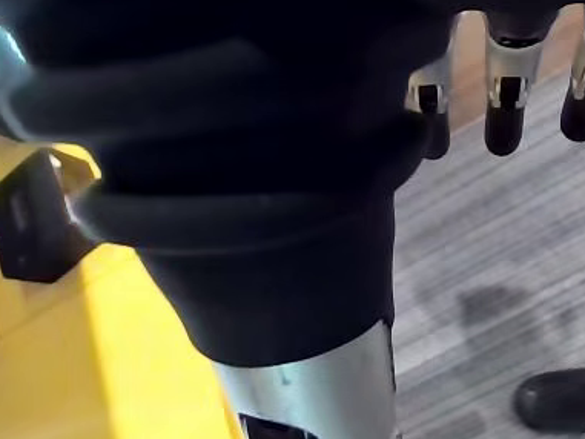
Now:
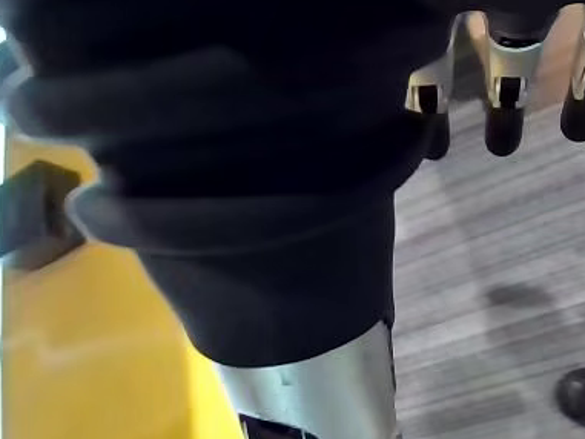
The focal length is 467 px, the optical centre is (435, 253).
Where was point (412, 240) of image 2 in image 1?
hidden
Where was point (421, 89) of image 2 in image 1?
on the gripper
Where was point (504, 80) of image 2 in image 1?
on the gripper
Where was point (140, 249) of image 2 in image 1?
on the gripper
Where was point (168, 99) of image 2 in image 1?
on the gripper
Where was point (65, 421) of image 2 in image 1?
out of view
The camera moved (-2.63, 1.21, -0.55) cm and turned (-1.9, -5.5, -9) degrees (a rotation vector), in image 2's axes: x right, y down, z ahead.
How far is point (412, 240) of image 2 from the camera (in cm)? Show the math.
Match in image 1: hidden, so can't triangulate
Depth ≈ 67.8 cm
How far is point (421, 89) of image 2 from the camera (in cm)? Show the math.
Match in image 1: it moves with the camera, so can't triangulate
Depth ≈ 12.6 cm
